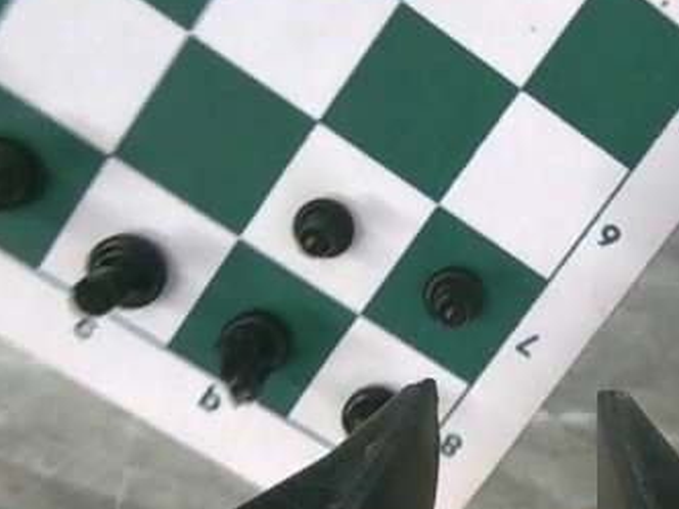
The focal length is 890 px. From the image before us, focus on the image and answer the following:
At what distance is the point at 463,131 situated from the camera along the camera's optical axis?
9.14 inches

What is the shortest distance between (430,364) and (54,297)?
0.100 meters

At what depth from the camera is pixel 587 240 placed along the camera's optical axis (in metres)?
0.235

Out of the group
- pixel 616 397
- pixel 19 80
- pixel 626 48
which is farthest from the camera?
pixel 19 80

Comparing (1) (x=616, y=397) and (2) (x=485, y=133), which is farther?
(2) (x=485, y=133)

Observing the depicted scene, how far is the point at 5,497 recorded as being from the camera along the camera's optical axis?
0.884 ft

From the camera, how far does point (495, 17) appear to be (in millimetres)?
225

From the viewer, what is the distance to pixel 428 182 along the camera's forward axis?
236mm

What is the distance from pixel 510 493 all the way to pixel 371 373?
0.181ft

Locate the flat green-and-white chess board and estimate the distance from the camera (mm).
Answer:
(215, 123), 239 mm

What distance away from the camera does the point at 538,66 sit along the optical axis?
226 millimetres

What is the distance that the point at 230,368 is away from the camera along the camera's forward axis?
0.242 m

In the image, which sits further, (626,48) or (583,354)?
(583,354)

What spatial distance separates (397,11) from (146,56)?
6.3 cm

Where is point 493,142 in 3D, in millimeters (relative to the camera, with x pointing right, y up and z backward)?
(41, 30, -232)

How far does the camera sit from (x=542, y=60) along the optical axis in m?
0.226

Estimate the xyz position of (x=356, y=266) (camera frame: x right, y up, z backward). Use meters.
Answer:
(0.006, -0.003, -0.243)

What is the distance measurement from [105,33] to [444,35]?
83 millimetres
